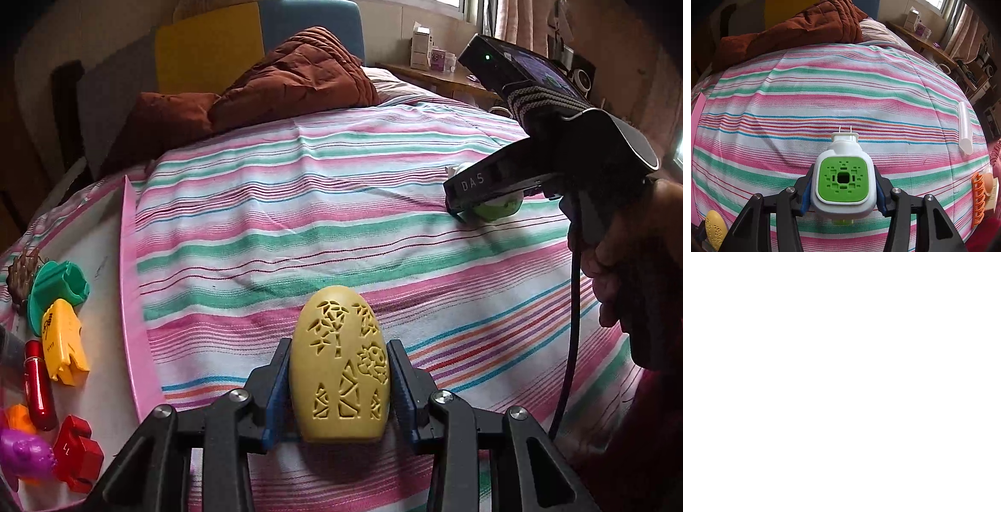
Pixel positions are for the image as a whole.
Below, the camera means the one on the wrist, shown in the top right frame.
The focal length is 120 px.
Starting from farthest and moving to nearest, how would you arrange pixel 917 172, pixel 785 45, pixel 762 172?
1. pixel 785 45
2. pixel 917 172
3. pixel 762 172

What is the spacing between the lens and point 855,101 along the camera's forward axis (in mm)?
164

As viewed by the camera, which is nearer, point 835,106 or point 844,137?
point 844,137

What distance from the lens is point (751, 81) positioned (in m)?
0.162

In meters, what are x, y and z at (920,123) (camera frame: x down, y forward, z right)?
(-0.018, 0.163, 0.124)

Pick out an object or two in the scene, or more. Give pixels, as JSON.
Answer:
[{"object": "orange clip", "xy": [978, 199]}, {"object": "yellow egg", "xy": [714, 226]}, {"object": "clear tube", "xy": [964, 126]}]

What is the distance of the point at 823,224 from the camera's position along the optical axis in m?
0.093

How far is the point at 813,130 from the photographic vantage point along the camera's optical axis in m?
0.137

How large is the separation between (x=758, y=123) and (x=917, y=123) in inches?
9.24

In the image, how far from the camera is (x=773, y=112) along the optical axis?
0.142 meters

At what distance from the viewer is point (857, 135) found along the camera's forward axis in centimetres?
11.6

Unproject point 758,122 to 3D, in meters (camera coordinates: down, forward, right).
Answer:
(-0.018, 0.132, -0.117)

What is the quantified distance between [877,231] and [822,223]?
60mm

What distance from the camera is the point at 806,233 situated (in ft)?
0.280

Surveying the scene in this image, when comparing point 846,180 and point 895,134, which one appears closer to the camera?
point 846,180

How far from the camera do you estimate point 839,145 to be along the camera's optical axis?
99 mm

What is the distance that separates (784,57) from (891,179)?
0.298 m
